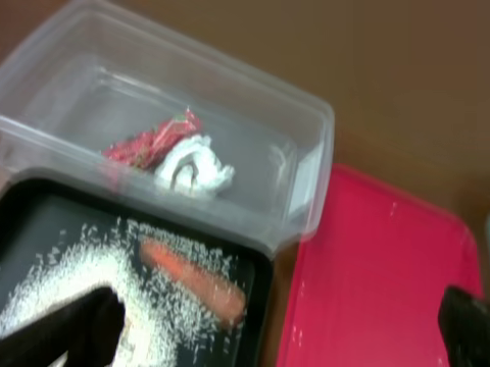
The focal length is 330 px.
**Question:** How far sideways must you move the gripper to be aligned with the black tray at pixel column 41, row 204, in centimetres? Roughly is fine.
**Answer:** Left 25 centimetres

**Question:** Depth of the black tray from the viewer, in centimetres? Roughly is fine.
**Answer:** 34 centimetres

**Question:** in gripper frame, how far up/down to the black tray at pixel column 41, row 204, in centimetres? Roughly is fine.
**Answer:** Down 10 centimetres

